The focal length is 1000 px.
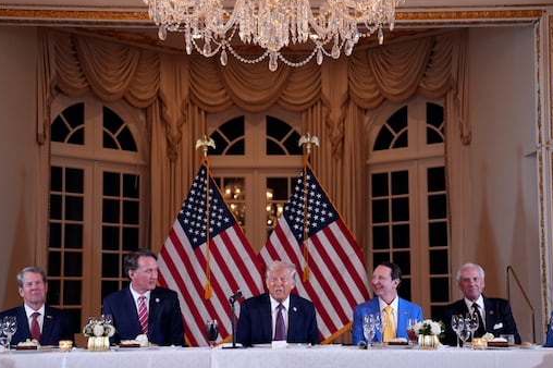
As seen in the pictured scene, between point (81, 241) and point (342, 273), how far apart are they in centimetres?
338

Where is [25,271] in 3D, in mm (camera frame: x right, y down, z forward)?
(-1759, 614, 7009)

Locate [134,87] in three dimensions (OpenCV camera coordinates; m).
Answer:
(-1.68, -1.14, 11.84)

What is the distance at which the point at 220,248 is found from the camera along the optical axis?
32.4 ft

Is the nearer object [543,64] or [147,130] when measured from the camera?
[543,64]

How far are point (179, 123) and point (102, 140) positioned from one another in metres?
0.92

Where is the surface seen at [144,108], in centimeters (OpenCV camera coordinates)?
(-159, -91, 1203)

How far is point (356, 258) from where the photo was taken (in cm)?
978

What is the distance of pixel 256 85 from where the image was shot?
12.1 m

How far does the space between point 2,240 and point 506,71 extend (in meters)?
5.47

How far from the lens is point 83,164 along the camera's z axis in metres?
11.7

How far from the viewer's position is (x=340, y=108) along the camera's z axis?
11.9 meters

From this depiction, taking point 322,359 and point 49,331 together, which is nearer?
point 322,359

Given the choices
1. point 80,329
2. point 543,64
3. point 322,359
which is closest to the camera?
point 322,359

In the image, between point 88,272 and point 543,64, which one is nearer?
point 543,64

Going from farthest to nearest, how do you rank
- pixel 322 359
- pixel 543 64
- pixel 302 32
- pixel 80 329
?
pixel 80 329, pixel 543 64, pixel 302 32, pixel 322 359

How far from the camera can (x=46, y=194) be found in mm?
10881

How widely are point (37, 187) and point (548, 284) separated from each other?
213 inches

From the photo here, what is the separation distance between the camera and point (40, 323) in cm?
705

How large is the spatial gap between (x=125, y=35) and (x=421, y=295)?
4574 millimetres

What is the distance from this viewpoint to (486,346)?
19.4ft

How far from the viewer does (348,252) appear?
32.2 feet

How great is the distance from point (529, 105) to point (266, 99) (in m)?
3.39
